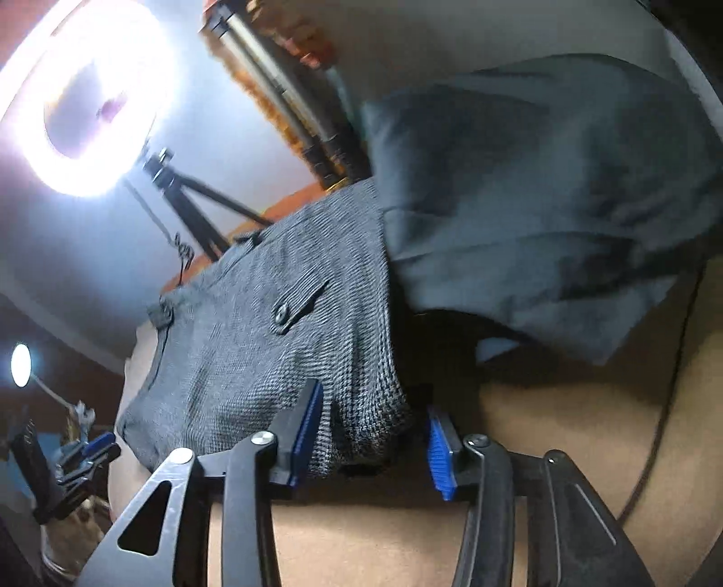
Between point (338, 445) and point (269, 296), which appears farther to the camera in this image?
point (269, 296)

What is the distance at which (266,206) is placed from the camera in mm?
429

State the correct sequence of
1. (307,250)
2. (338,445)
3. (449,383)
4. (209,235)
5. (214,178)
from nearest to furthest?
1. (338,445)
2. (449,383)
3. (307,250)
4. (209,235)
5. (214,178)

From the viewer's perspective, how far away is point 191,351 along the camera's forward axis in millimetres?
272

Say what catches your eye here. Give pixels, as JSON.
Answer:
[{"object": "dark blue-grey garment", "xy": [542, 194]}, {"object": "ring light", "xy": [91, 99]}, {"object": "pants", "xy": [271, 343]}]

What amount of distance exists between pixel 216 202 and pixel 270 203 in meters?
0.114

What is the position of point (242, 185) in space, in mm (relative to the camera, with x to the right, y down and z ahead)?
(-194, -202, 397)

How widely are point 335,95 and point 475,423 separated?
1.077 feet

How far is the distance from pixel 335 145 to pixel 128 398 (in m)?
0.577

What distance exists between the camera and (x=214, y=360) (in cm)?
23.0

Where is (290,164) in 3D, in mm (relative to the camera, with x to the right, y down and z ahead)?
(-104, -211, 361)

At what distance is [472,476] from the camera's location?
60mm

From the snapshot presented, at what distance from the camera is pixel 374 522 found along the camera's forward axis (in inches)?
4.56

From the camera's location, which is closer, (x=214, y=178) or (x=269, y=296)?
(x=269, y=296)

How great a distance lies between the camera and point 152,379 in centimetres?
30.3

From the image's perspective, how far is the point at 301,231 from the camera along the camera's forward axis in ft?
0.723

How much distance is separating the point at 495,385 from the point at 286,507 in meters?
0.146

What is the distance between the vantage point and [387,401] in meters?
0.092
